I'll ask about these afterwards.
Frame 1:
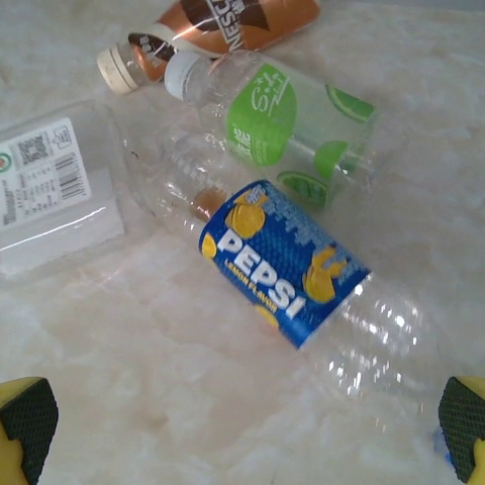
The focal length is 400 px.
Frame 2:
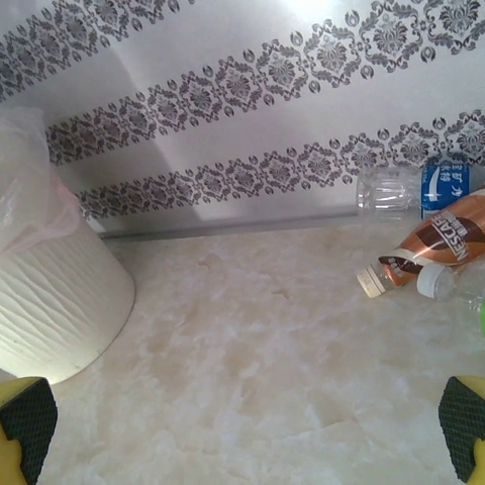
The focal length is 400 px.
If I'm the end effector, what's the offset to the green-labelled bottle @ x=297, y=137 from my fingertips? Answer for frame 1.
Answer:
28 mm to the right, 32 mm up, 155 mm forward
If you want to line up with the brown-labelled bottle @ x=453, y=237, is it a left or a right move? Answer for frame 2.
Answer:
Right
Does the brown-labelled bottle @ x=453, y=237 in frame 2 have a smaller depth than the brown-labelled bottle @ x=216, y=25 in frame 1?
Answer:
No
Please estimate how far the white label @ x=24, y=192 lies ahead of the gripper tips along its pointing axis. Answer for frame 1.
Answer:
152 mm
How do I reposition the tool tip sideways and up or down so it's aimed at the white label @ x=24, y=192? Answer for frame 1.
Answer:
129 mm to the left, 1 mm up
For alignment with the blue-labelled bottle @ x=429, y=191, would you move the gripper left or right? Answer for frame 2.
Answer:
Right
